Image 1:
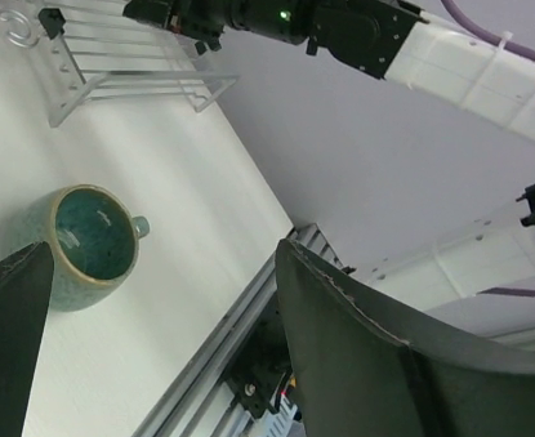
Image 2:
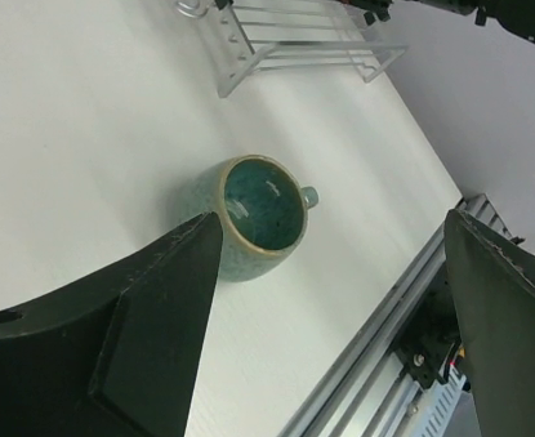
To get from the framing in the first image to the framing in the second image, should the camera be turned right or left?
left
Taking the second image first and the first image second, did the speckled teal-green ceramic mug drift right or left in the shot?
left
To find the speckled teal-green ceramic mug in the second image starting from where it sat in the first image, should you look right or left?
right
